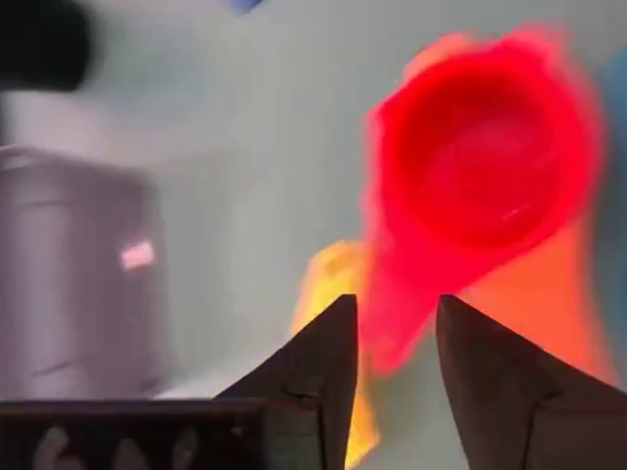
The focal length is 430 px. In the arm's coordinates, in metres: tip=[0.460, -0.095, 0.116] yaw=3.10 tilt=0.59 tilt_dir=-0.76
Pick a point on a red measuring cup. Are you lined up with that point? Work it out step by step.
Red measuring cup: at (487, 132)
Where the gripper would land: (482, 282)
Gap right in the image ~ 0.011 m
Gap up in the image ~ 0.062 m
Image right, in the arm's axes = (cos(yaw), sin(yaw)) = (cos(3.10), sin(3.10)) = (-0.999, 0.042)
Image up, in the arm's axes = (-sin(yaw), cos(yaw)) = (-0.042, -0.999)
Move = gap right * image right + gap up * image up = 0.011 * (-0.999, 0.042) + 0.062 * (-0.042, -0.999) = (-0.014, -0.061) m
New position = tip + move = (0.460, -0.095) + (-0.014, -0.061) = (0.446, -0.156) m
Distance to move = sqrt((-0.014)**2 + (-0.061)**2) = 0.063 m
Lined up (within 0.02 m)? 0.063 >= 0.02, so no
